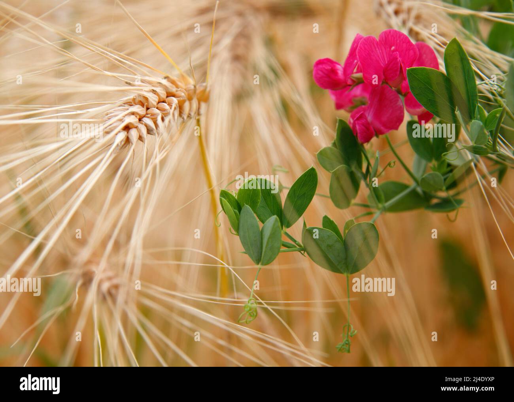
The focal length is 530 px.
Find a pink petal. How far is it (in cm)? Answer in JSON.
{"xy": [399, 46], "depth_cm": 19.8}
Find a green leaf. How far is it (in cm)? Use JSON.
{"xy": [462, 77], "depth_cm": 19.3}
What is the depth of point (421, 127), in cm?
21.7
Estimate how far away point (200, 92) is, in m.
0.233
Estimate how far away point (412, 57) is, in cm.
19.9
